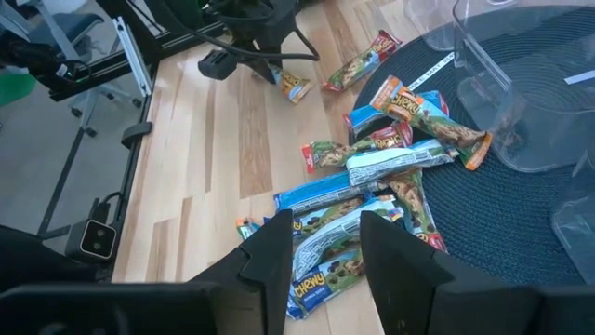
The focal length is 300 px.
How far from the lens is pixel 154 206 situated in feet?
1.421

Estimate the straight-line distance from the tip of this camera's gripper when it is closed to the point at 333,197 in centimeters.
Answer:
22.5

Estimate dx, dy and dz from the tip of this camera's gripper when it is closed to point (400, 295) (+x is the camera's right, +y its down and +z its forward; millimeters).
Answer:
(14, 12, -36)

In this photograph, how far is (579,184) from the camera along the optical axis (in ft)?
0.904

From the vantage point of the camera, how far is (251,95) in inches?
19.59

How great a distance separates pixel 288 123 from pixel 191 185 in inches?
6.49

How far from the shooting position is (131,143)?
1.743ft

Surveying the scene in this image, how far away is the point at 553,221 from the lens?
0.877ft

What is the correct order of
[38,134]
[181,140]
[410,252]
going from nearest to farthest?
1. [410,252]
2. [181,140]
3. [38,134]

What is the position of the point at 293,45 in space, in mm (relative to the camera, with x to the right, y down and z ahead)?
(-8, -221, 534)

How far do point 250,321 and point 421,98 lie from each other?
33.4 cm

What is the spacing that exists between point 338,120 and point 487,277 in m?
0.361

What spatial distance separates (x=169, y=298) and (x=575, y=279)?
32.6 cm

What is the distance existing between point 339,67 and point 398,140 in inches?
7.11

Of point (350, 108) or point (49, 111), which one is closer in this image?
point (350, 108)

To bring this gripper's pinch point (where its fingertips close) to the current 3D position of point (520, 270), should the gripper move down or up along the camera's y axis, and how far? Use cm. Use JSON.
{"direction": "down", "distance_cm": 6.8}

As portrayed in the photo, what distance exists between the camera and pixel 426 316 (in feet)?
0.201

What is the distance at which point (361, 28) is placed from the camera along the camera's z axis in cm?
49.9

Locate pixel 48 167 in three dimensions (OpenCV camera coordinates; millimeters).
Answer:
(-1774, -21, 2127)

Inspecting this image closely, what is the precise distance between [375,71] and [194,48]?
0.406m

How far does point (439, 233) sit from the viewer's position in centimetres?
27.5

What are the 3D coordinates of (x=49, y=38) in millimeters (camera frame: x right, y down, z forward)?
(-1489, -787, 1794)

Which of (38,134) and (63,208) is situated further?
(38,134)

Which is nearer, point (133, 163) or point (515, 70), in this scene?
point (515, 70)

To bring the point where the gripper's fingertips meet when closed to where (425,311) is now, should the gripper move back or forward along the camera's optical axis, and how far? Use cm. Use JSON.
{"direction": "back", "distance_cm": 4.7}

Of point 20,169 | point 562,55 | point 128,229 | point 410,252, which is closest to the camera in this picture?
point 410,252

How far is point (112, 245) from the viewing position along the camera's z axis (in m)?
0.405
